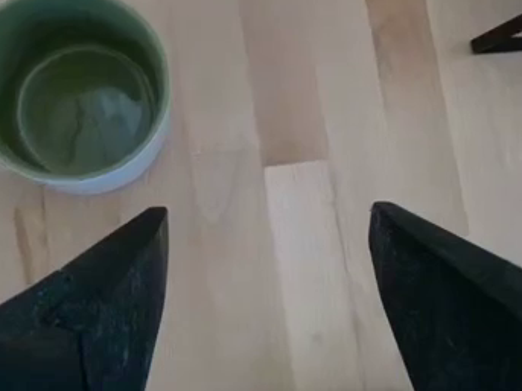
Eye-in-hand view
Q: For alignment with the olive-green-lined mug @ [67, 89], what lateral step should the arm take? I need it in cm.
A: left: 10.8
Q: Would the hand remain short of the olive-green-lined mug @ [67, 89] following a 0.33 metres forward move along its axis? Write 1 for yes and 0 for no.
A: 0
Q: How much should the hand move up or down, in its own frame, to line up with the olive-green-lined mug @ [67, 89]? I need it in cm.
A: down: 2.1
